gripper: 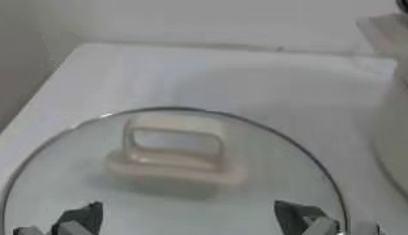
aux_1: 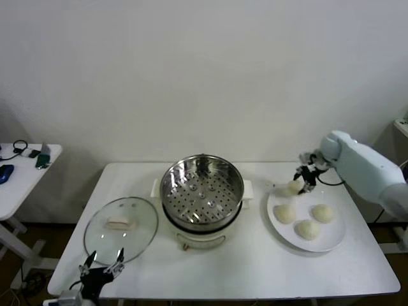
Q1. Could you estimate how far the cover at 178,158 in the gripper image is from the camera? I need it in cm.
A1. 35 cm

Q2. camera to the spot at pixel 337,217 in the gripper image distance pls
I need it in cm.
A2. 35 cm

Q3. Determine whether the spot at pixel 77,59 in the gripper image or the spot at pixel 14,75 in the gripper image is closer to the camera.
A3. The spot at pixel 77,59 in the gripper image

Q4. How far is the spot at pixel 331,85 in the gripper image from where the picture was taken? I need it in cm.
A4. 58 cm

